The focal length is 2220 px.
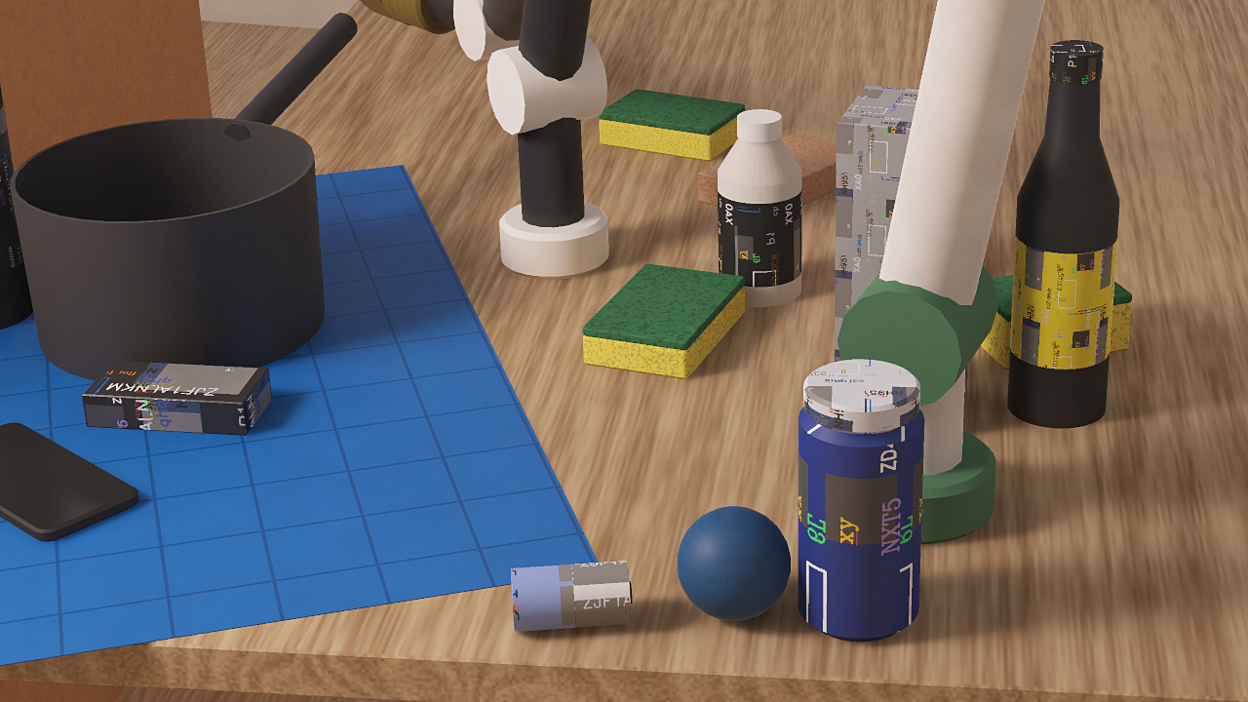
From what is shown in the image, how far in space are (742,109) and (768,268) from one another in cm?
33.9

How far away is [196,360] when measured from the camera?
4.721 ft

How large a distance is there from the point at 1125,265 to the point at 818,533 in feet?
1.781

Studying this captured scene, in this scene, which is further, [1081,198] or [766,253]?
[766,253]

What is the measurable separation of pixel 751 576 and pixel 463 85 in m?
0.949

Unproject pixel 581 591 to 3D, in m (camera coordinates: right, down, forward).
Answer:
(-0.022, 0.124, 1.144)

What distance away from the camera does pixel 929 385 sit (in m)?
1.188

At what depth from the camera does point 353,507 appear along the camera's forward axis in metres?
1.287

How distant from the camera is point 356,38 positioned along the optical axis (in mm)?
2126

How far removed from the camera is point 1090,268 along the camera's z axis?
1.306 meters

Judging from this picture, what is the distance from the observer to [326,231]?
167.7cm

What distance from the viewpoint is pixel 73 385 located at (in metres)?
1.447

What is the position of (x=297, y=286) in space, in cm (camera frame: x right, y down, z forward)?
(-21.6, -4.3, 147.3)

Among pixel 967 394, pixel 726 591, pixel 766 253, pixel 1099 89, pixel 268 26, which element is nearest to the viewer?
pixel 726 591

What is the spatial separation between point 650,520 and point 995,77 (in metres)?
0.325

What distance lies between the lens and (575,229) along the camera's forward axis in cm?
157.3

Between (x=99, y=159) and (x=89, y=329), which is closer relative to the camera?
(x=89, y=329)
